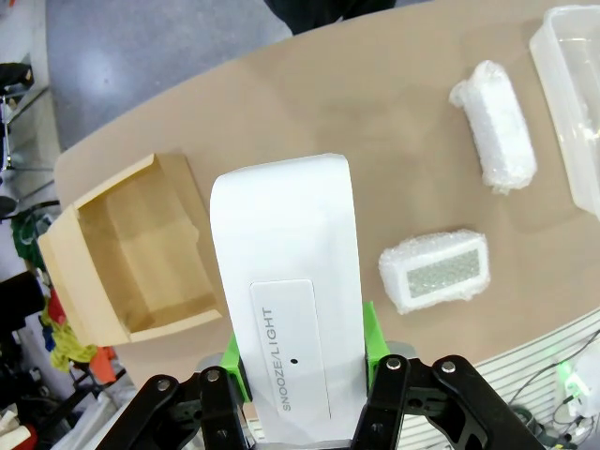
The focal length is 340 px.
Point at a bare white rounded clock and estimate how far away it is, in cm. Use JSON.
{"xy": [281, 244], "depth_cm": 10.3}
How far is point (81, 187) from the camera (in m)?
0.54
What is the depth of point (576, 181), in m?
0.41
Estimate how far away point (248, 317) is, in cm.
11.1
